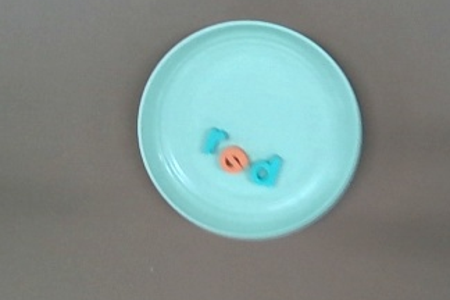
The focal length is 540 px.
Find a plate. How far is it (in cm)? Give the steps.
Pixel: (250, 114)
Opposite edges: (138, 129), (360, 129)
Size in pixels = 360 - 138 = 222 px
True size ~ 19.9 cm
Distance = focal length * true size / size in pixels = 540 * 19.9 / 222 = 48.4 cm
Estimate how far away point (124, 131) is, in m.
0.514
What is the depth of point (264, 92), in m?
0.486
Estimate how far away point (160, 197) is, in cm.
53.3
